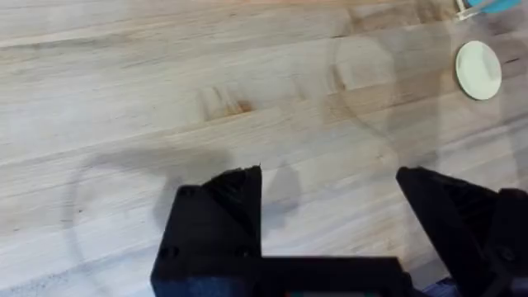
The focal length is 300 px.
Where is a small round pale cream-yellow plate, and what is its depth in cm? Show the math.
Position in the image: (479, 73)
Opposite edges: (478, 41), (478, 99)
Size in pixels = 99 - 41 = 58 px
Actual size ≈ 11.4 cm
Depth = focal length · actual size / size in pixels = 300 · 11.4 / 58 = 59.0 cm
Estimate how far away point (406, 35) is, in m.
0.54
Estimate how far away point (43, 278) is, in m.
0.35
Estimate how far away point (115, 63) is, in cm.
39.4
